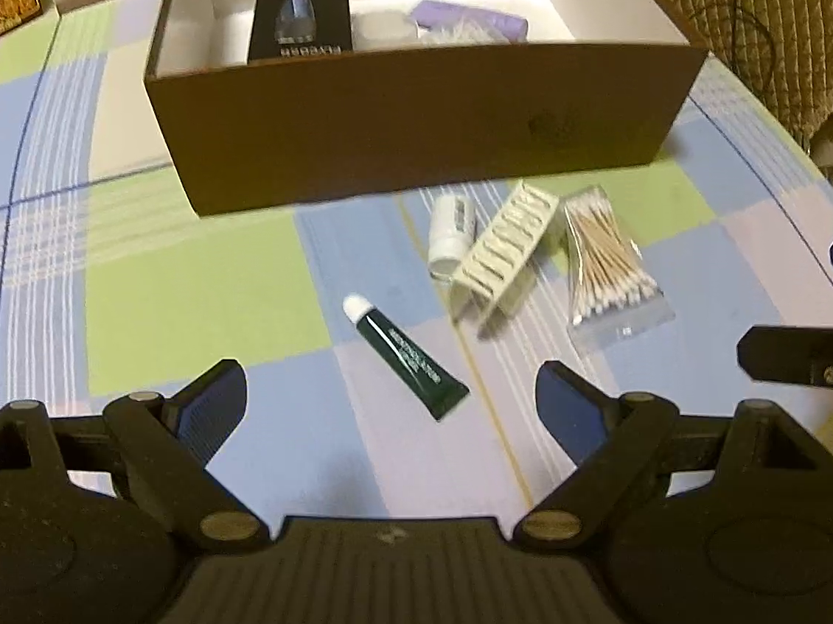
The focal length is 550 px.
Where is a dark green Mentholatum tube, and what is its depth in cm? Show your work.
Location: (437, 390)
Opposite edges: (350, 295), (453, 406)
Apparent span = sqrt((453 - 350)**2 + (406 - 295)**2) = 151 px
Actual span ~ 8.4 cm
Depth = focal length * actual span / apparent span = 550 * 8.4 / 151 = 30.6 cm
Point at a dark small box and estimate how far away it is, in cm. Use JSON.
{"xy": [298, 20], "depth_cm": 40.3}
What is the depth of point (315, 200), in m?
0.362
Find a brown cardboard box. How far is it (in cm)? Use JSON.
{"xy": [596, 87], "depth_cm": 31.1}
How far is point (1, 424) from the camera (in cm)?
7.5
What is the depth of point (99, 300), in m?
0.313
